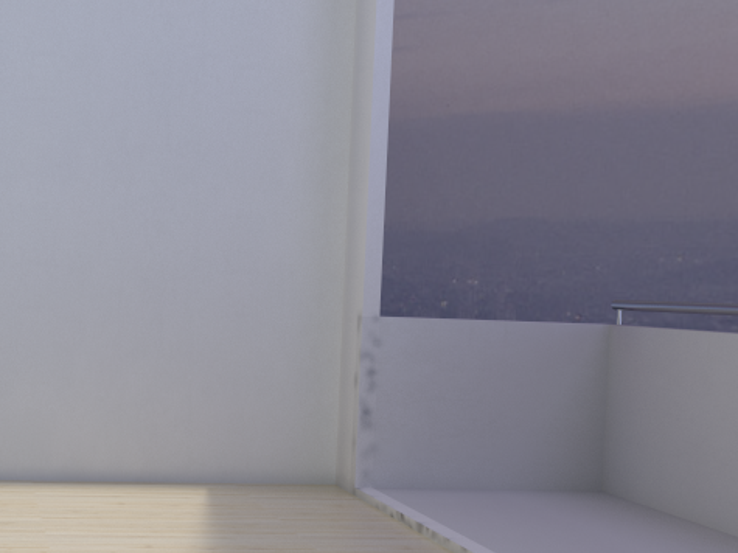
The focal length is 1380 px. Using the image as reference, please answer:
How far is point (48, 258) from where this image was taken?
5.88 meters

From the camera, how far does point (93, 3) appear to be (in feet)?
19.5

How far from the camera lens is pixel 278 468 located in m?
6.16

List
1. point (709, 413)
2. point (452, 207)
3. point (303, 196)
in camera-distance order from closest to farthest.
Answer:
1. point (709, 413)
2. point (303, 196)
3. point (452, 207)

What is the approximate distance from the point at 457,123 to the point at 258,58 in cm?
368

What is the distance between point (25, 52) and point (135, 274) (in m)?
1.06

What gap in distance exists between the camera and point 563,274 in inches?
361

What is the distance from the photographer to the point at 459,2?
968 cm

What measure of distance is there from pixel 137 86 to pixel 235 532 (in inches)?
84.3

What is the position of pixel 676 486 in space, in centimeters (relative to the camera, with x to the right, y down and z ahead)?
(121, 84, 560)

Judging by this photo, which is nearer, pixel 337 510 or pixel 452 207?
pixel 337 510

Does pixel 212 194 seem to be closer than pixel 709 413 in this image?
No

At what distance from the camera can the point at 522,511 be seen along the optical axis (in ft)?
18.0

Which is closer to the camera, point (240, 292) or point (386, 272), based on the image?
point (240, 292)

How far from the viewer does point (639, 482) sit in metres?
5.90

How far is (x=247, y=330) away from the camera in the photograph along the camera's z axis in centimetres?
613

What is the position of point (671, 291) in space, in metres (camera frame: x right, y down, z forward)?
(1.85, 0.10, 8.76)

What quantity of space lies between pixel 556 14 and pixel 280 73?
11.7 ft

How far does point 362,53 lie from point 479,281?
3621 millimetres

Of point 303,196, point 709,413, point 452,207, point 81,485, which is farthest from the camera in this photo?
point 452,207

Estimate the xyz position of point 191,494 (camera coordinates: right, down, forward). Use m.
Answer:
(-0.74, 0.91, 5.69)

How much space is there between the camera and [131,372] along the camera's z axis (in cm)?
598

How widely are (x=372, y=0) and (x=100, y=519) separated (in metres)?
2.52
